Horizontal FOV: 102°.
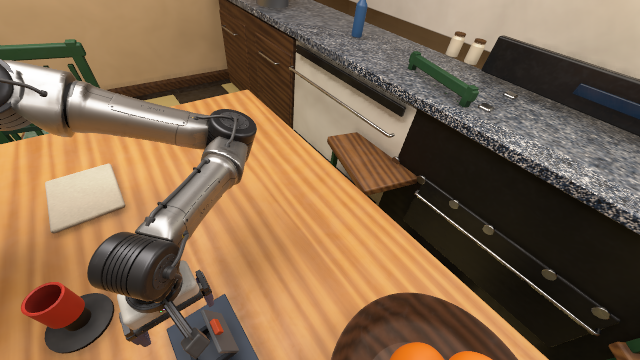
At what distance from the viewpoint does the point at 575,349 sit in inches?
43.51

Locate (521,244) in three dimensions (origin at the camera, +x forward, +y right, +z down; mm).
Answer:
(1117, 861, 276)

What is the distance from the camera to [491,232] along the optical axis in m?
1.183

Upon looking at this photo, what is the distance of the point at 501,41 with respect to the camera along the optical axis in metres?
1.324

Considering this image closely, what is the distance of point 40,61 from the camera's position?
6.982ft

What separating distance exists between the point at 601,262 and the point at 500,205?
0.347 meters

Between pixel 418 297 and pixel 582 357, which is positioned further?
pixel 582 357

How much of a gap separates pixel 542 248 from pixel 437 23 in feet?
5.649

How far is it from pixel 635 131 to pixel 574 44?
2.212 ft

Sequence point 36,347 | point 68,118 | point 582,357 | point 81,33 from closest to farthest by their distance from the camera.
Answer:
point 68,118 → point 36,347 → point 582,357 → point 81,33

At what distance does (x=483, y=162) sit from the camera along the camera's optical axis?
1113mm

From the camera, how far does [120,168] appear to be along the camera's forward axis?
880 mm

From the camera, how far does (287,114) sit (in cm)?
225.2

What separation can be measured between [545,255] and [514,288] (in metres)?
0.242

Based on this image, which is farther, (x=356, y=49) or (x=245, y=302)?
(x=356, y=49)

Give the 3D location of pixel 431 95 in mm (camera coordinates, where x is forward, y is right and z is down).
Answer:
(1232, 525, -398)

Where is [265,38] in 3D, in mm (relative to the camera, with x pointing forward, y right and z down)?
(2085, -435, -1128)

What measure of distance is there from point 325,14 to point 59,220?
213.5 centimetres

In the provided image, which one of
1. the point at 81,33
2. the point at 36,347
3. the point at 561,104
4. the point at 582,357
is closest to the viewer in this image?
the point at 36,347

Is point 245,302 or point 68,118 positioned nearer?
point 68,118

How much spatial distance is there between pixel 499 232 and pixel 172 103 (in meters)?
2.855

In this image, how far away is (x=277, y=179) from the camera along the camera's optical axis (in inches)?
36.18

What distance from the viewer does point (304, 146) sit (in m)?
1.068
